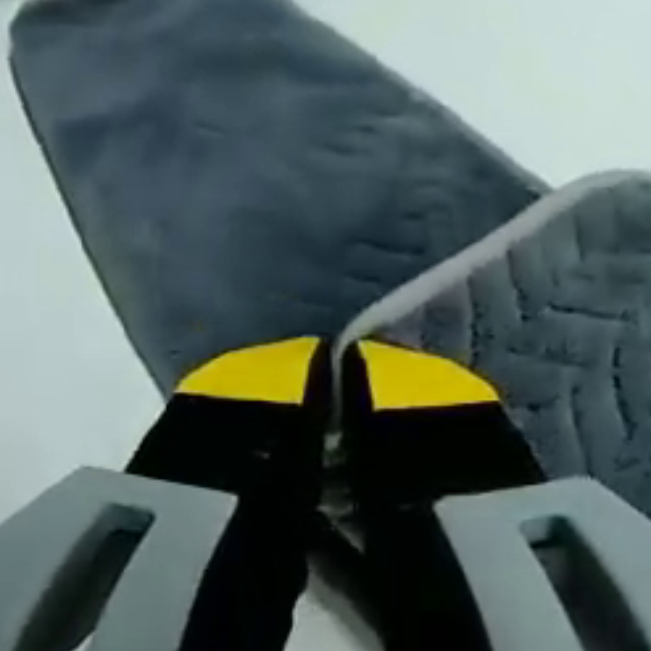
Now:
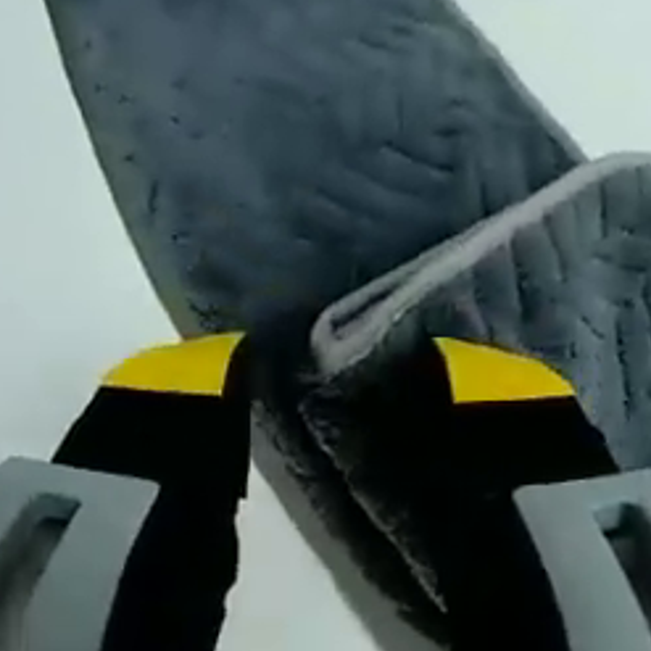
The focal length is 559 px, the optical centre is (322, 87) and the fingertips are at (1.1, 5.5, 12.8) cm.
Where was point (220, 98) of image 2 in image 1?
[201, 232]
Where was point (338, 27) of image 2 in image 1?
[305, 142]
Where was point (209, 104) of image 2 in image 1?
[192, 238]
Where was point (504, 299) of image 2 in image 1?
[457, 339]
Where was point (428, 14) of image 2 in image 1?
[393, 107]
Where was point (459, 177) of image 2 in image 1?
[429, 256]
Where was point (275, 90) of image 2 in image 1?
[250, 213]
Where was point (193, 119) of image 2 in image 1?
[179, 255]
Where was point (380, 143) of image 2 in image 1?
[350, 240]
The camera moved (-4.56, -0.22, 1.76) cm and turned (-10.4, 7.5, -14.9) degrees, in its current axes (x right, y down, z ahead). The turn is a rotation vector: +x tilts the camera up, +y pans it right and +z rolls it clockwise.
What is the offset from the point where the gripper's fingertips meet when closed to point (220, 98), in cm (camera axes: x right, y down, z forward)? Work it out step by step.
Same point in image 1: (201, 232)
Lens distortion: small
With the camera's turn undone = (201, 232) rotated by (10.4, -7.5, 14.9) degrees = (105, 86)
Parallax in x = 105 − 220 = -115 px
Pixels from centre = 105 − 322 = -217 px
Depth = (focal length × move right − pixels from centre × move ahead) ÷ parallax = (559 × (-4.56) − (-217) × 1.76) ÷ (-115) = (-2549.04 − (-381.92)) ÷ (-115) = -2167.12 ÷ (-115) = 18.8 cm
Right of the camera = (x − centre x) × depth ÷ focal length = (220 − 322) × 18.8 ÷ 559 = -3.4 cm
Down from the camera = (y − centre y) × depth ÷ focal length = (98 − 87) × 18.8 ÷ 559 = 0.4 cm
Offset = (right, down, depth) − fingertips = (-3.4, 0.4, 18.8) − (1.1, 5.5, 12.8) = (-4.5, -5.1, 6.0) cm
Between the fingers? no
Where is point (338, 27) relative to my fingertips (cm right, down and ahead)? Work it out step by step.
Same point in image 1: (305, 142)
Lens distortion: small
With the camera's turn undone = (305, 142) rotated by (10.4, -7.5, 14.9) degrees = (231, 25)
Parallax in x = 231 − 338 = -107 px
Pixels from centre = 231 − 322 = -91 px
Depth = (focal length × move right − pixels from centre × move ahead) ÷ parallax = (559 × (-4.56) − (-91) × 1.76) ÷ (-107) = (-2549.04 − (-160.16)) ÷ (-107) = -2388.88 ÷ (-107) = 22.3 cm
Right of the camera = (x − centre x) × depth ÷ focal length = (338 − 322) × 22.3 ÷ 559 = 0.6 cm
Down from the camera = (y − centre y) × depth ÷ focal length = (27 − 87) × 22.3 ÷ 559 = -2.4 cm
Offset = (right, down, depth) − fingertips = (0.6, -2.4, 22.3) − (1.1, 5.5, 12.8) = (-0.5, -7.9, 9.5) cm
Between the fingers? no
